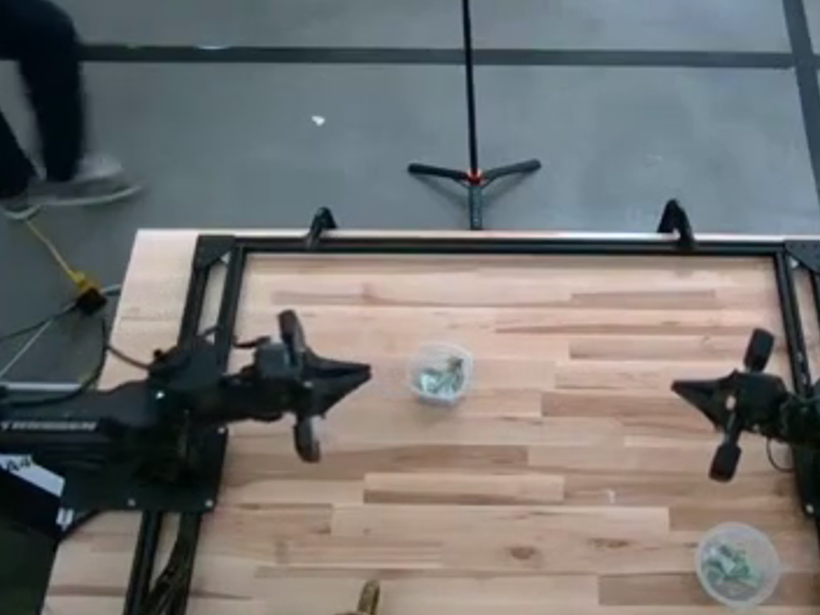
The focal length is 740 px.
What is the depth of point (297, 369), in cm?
89.8
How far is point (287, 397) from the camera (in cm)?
85.0
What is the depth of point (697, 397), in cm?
91.4
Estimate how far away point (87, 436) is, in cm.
87.4
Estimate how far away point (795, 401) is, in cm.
87.1
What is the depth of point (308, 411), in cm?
86.1
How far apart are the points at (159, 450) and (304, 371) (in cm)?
20.3
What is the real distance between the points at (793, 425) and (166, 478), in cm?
78.0
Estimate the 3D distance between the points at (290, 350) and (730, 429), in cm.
54.4
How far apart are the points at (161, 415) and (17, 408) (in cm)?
14.0
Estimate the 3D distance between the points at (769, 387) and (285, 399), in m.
0.547
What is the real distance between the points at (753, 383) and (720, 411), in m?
0.062
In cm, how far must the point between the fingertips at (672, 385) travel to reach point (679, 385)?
1.0
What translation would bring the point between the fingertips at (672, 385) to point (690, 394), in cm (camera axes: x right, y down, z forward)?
1.9, 1.1, -1.9
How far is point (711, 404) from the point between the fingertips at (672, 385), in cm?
5.7
